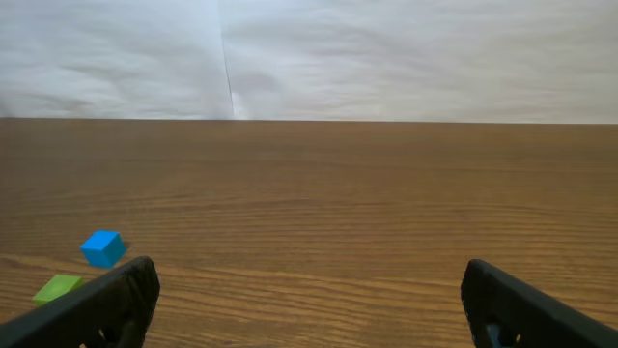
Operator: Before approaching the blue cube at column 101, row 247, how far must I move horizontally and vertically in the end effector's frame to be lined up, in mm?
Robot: 213 mm to the left and 141 mm down
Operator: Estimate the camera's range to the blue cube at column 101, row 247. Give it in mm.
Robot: 320 mm
